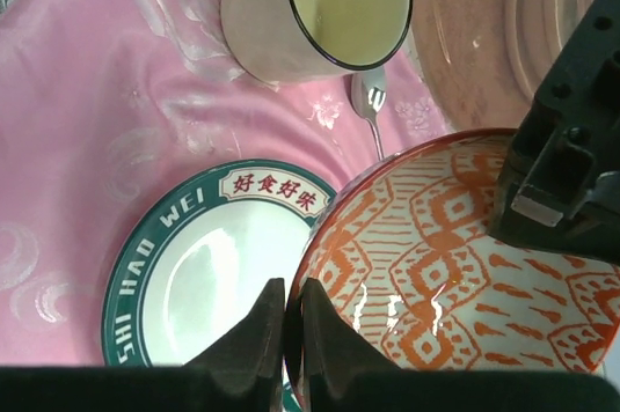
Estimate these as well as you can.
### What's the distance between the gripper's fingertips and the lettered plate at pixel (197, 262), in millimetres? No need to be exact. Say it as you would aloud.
One hundred fifty-eight millimetres

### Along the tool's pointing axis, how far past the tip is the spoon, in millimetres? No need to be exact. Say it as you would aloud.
Two hundred twenty-six millimetres

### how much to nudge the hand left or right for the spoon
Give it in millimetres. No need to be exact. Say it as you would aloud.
Right: fifty-one millimetres

